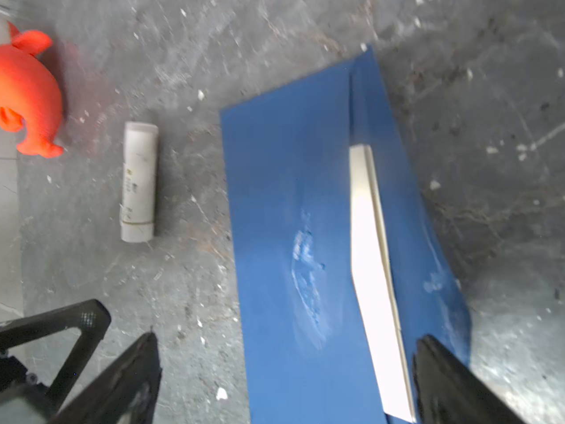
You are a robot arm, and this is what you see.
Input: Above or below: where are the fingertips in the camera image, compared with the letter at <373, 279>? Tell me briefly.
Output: The fingertips appear below the letter at <373, 279> in the camera image.
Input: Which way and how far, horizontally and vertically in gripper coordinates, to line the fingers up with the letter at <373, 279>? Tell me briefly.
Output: It's 1.9 inches right and 1.2 inches down.
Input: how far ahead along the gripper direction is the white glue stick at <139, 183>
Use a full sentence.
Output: The white glue stick at <139, 183> lies ahead of the gripper tips, along the gripper axis, by 6.5 inches.
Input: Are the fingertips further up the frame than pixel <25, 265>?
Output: No.
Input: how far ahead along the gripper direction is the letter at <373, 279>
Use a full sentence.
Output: The letter at <373, 279> lies ahead of the gripper tips, along the gripper axis, by 2.2 inches.
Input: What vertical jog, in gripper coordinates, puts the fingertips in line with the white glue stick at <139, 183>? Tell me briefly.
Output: The gripper should go 1.2 inches down.
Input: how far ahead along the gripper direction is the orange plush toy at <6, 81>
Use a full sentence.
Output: The orange plush toy at <6, 81> lies ahead of the gripper tips, along the gripper axis, by 11.9 inches.
